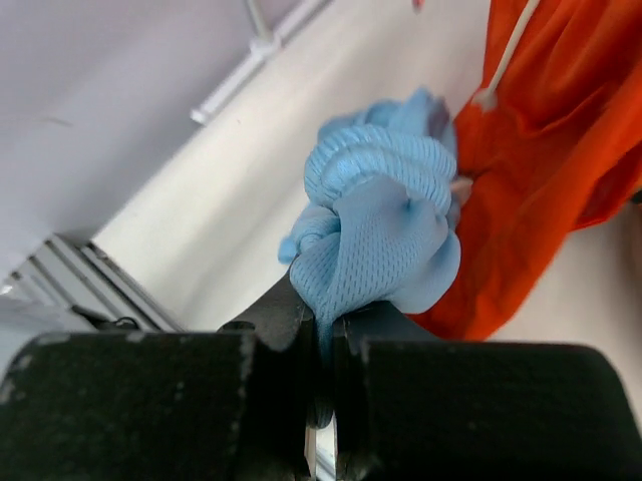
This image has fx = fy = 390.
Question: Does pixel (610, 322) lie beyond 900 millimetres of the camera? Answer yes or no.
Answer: no

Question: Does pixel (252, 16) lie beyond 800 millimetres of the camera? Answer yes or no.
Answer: no

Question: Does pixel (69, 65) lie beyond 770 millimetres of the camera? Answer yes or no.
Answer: no

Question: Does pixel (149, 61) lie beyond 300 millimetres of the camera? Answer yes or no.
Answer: yes

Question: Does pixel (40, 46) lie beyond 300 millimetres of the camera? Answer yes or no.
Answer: yes

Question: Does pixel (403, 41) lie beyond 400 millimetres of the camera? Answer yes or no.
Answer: yes

